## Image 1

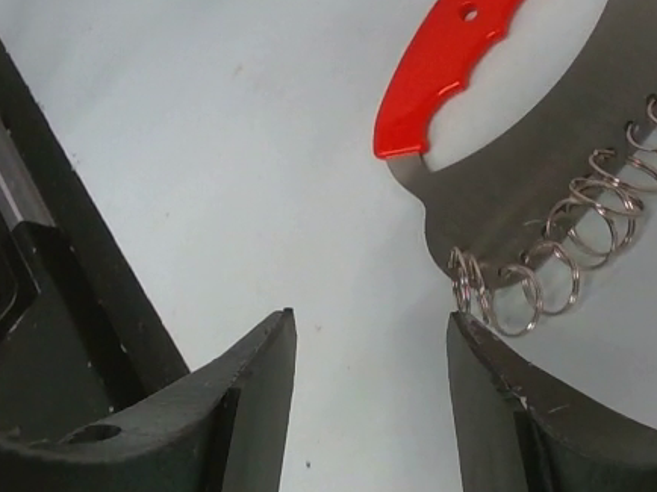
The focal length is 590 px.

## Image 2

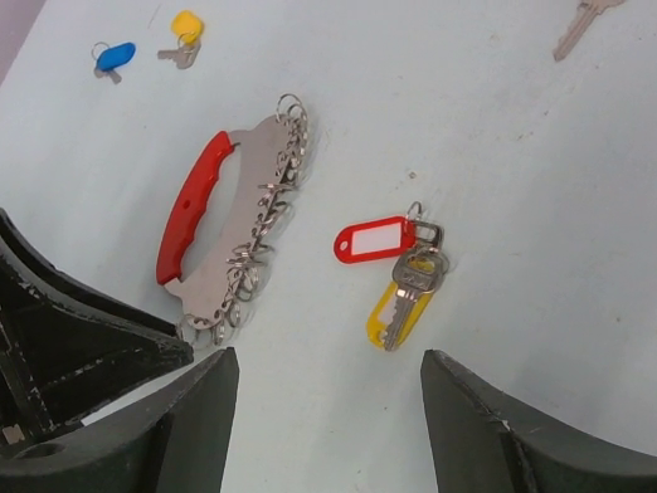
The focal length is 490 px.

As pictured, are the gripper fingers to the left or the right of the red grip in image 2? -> Right
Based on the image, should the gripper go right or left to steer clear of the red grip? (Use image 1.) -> Left
